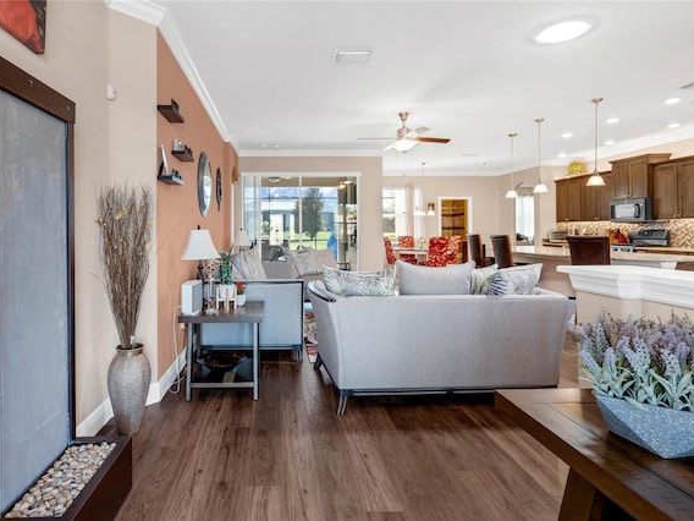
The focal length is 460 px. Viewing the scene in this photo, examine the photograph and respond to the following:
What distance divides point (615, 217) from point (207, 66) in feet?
23.4

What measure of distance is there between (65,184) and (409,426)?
7.50 ft

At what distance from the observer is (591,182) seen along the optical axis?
21.8 ft

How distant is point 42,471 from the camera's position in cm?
182

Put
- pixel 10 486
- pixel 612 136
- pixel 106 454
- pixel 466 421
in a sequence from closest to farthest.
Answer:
pixel 10 486
pixel 106 454
pixel 466 421
pixel 612 136

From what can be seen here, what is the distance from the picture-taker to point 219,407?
3128mm

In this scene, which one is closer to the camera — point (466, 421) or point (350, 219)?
point (466, 421)

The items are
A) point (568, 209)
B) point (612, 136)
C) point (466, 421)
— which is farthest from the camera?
point (568, 209)

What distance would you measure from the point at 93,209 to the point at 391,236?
9977mm

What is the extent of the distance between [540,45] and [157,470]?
4109 mm

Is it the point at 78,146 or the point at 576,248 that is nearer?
the point at 78,146

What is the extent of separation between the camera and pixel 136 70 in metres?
3.07

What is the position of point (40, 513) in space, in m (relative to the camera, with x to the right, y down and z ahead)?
(-1.07, 0.88, 1.59)

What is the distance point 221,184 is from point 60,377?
192 inches

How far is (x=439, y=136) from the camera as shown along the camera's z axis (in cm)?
729

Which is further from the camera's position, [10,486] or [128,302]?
[128,302]

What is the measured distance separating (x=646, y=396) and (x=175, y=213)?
3.53 metres

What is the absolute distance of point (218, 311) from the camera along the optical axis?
348 centimetres

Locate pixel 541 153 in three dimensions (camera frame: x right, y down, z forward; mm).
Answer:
(3746, -2057, 8966)

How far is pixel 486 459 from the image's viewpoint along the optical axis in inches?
95.8

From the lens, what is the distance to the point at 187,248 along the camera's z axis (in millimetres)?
3265

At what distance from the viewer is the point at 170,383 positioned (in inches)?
139

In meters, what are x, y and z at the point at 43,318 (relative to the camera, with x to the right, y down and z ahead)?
(-1.24, 0.24, 1.86)
